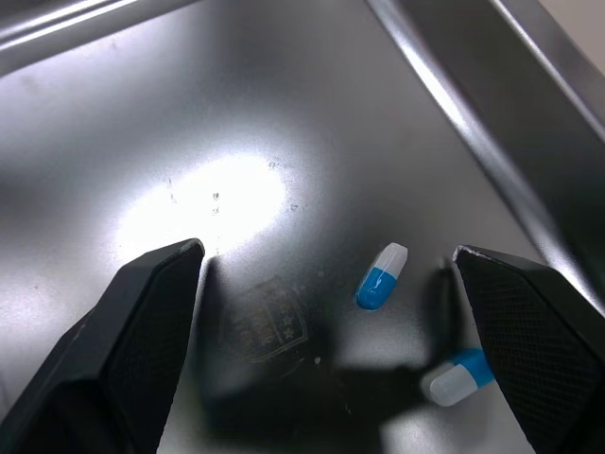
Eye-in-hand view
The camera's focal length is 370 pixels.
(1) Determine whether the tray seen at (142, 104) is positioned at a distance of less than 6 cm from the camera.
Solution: No
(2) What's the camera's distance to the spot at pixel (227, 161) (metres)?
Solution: 0.120 m
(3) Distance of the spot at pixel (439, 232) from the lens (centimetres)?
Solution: 11.4 cm
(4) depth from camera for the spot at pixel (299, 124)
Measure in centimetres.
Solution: 12.4 cm
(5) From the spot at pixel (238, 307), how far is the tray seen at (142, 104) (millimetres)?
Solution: 77 mm
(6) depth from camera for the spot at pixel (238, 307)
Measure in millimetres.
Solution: 107 mm
